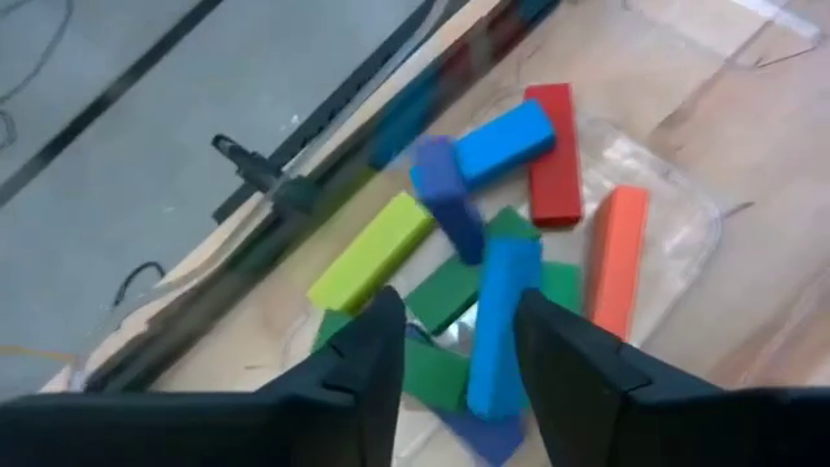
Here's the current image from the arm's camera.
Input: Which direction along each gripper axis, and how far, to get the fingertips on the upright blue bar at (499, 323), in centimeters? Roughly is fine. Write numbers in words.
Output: right two centimetres, down four centimetres, forward six centimetres
